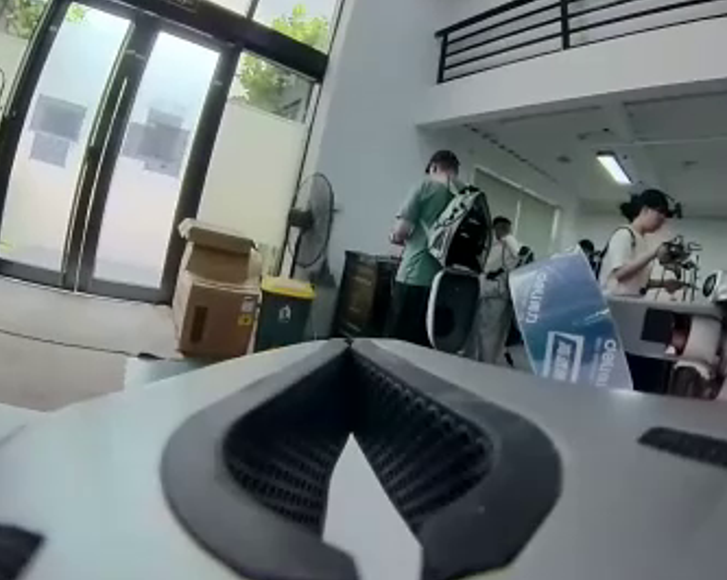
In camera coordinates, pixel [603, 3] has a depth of 1.7 meters.
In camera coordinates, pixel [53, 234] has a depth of 1.9 meters.
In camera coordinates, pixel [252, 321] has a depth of 2.2 meters.
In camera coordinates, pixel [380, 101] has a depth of 2.9 meters.
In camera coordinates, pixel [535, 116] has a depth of 2.8 meters.
